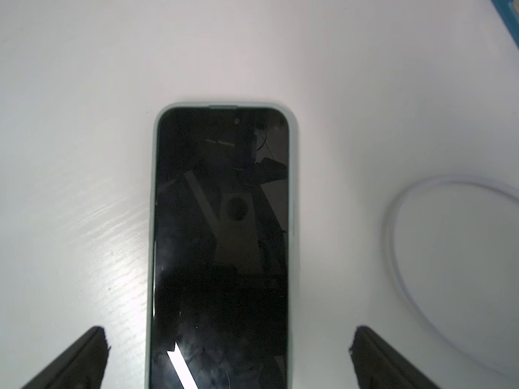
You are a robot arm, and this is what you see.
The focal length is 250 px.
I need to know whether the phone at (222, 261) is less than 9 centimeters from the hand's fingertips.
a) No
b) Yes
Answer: b
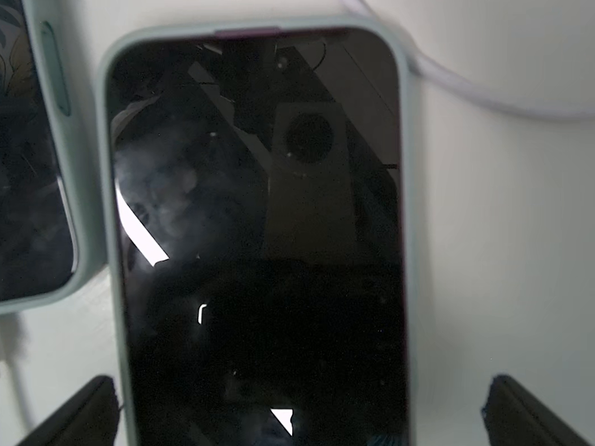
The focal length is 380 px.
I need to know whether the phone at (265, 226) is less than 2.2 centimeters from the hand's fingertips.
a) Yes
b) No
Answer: b
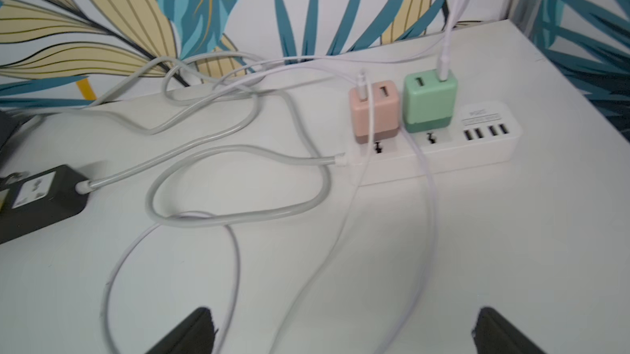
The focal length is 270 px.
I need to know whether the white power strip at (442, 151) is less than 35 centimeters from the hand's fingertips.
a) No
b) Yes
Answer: b
